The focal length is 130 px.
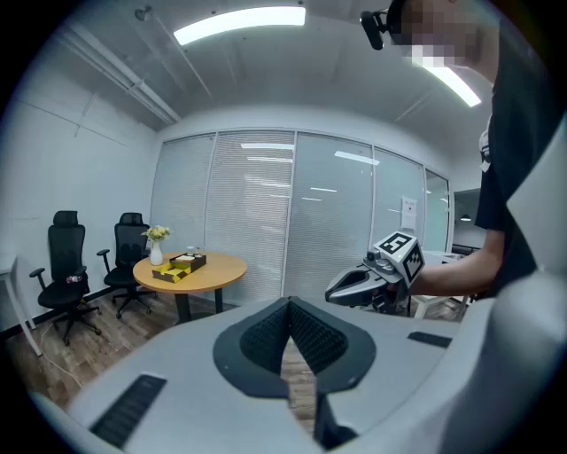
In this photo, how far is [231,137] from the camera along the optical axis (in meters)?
1.57

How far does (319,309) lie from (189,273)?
107.8 cm

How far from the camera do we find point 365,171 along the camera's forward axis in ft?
5.12

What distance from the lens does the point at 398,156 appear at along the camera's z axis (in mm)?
1542

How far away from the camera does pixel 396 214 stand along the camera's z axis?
157.4cm

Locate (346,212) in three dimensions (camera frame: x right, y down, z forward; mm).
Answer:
(778, -198, 1582)

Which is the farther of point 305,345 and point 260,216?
point 260,216

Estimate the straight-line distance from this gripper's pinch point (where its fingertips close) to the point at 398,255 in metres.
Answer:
0.19

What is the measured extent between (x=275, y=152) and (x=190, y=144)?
1358 millimetres

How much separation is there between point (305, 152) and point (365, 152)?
0.87m

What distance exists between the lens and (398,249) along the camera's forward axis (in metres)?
0.19

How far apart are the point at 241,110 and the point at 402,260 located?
240.5 cm

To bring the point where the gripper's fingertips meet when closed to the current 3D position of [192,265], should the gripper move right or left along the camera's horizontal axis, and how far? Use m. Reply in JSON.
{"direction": "left", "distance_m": 0.713}

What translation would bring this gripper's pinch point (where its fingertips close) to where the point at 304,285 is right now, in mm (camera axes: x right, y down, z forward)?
(242, 677, 1515)

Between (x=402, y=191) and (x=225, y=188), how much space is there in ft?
8.20

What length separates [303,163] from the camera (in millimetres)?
1566

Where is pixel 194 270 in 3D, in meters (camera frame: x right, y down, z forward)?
(-0.704, 0.334, 0.902)

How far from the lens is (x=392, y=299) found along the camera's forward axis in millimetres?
195

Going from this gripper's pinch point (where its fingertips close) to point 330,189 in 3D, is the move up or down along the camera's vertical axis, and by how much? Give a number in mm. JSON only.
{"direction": "up", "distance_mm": 536}

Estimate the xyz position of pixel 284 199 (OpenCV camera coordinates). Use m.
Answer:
(0.001, -0.340, 1.587)

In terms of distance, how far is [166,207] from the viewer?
5.321 feet

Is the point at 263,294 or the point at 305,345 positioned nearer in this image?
the point at 305,345

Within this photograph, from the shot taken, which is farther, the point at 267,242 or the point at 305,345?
the point at 267,242

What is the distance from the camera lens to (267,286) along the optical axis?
5.384ft

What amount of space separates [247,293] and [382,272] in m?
1.78
